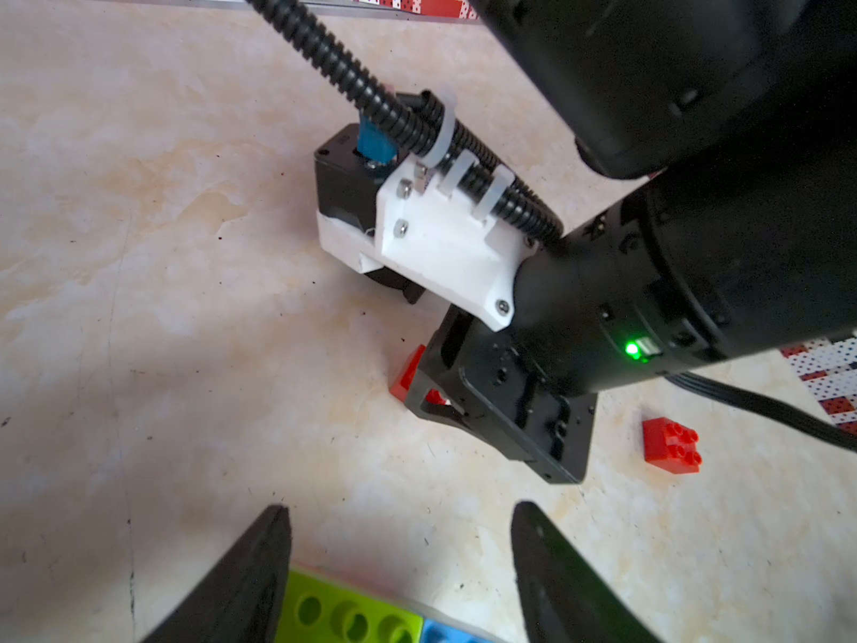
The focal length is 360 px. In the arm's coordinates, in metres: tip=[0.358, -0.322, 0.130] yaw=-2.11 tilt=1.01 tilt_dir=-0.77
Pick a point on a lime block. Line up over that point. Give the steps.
Lime block: pixel (352, 612)
Spot straight below the gripper: (324, 526)
Gap right in the image ≈ -0.002 m
Gap up in the image ≈ -0.023 m
Image right, in the arm's axes = (cos(yaw), sin(yaw)) = (cos(-2.11), sin(-2.11)) = (-0.513, -0.858)
Image up, in the arm's axes = (-sin(yaw), cos(yaw)) = (0.858, -0.513)
Move = gap right × image right + gap up × image up = -0.002 × (-0.513, -0.858) + (-0.023) × (0.858, -0.513) = (-0.019, 0.014) m
Target = tip + move = (0.358, -0.322) + (-0.019, 0.014) = (0.339, -0.308) m
Distance to move = √((-0.019)² + 0.014²) = 0.024 m
Lined up already (within 0.02 m)? 0.024 ≥ 0.02, so no
